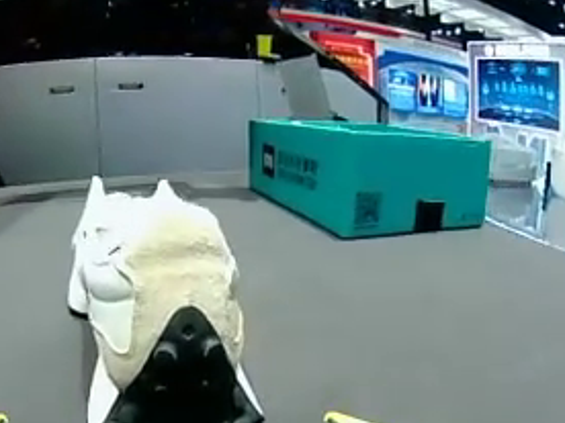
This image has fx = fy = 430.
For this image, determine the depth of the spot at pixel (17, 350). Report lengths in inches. I'd say 10 inches.
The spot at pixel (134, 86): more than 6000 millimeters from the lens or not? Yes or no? no
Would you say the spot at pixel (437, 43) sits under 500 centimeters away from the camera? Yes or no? no
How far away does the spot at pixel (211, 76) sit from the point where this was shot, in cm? 267 centimeters.
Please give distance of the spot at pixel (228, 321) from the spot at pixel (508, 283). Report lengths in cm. ~39 centimeters
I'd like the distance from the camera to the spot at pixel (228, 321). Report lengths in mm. That's 195 millimeters.
